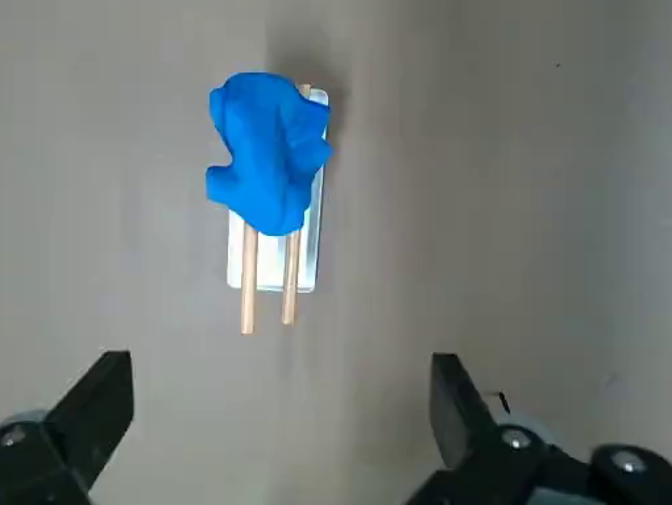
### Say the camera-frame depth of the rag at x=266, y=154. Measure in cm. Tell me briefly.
Maybe 42.2 cm.

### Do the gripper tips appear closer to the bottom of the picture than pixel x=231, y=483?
No.

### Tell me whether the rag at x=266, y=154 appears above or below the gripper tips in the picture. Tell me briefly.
The rag at x=266, y=154 appears above the gripper tips in the picture.

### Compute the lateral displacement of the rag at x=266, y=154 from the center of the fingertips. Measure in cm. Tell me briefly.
Around 3.4 cm left.

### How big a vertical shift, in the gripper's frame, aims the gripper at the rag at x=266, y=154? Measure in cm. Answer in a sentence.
Moving 5.0 cm up aligns it.

